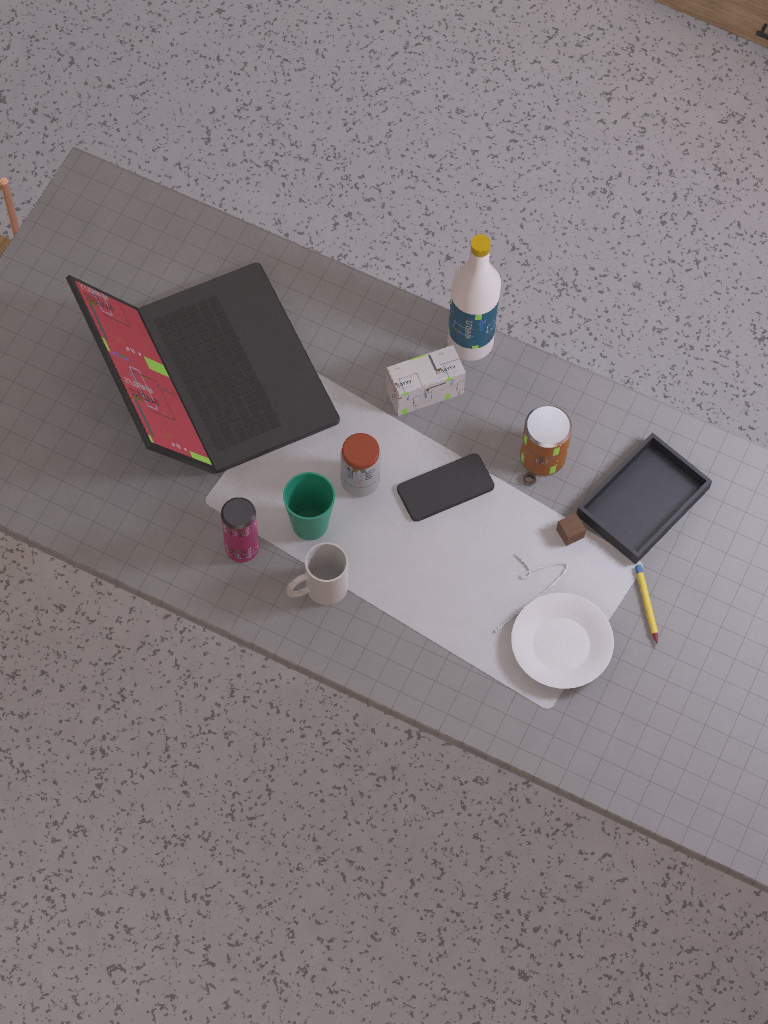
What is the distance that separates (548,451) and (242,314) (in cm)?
56.8

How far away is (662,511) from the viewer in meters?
3.463

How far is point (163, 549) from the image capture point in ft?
11.241

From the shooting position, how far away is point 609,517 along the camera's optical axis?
11.341ft

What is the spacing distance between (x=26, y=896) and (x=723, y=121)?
225.8 centimetres

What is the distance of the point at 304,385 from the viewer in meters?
3.536

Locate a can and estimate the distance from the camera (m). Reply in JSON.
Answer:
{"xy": [240, 529], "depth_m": 3.302}

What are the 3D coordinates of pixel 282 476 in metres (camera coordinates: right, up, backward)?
(-0.161, 0.056, -3.481)

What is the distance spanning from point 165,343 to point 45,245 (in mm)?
284

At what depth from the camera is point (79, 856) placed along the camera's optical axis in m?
4.145

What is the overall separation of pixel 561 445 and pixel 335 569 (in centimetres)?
39.9

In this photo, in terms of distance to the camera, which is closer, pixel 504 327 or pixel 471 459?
pixel 471 459

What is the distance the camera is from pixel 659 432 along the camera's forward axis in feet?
11.568

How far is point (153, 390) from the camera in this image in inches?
135.22

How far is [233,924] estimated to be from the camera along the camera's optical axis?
4.096 meters

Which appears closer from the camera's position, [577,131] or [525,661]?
[525,661]

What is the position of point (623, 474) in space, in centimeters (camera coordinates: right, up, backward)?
(38.0, 6.0, -348.9)

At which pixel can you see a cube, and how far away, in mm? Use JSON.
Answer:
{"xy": [571, 529], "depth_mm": 3415}
